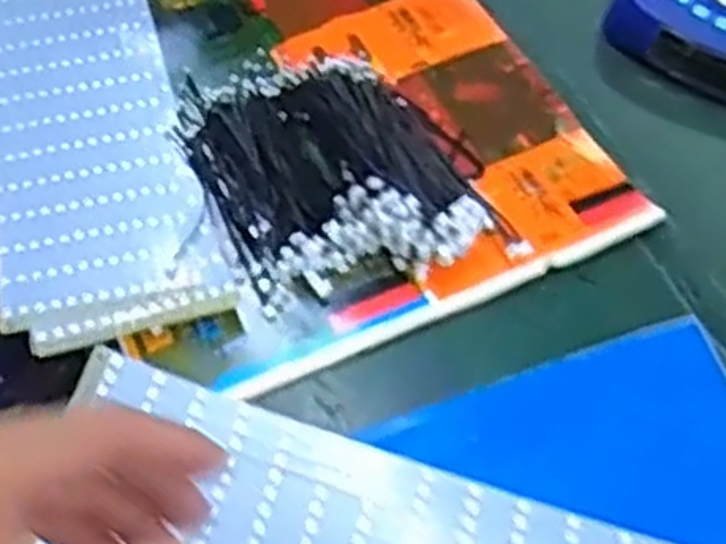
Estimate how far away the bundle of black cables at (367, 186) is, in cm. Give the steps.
Endpoints: (207, 213), (448, 132)
Actual span ≈ 17.8 cm
Span in pixels = √((448 - 207)² + (213 - 132)²) = 254 px
Focal length ≈ 1020 px
Depth = focal length × actual span / span in pixels = 1020 × 17.8 / 254 = 71.5 cm
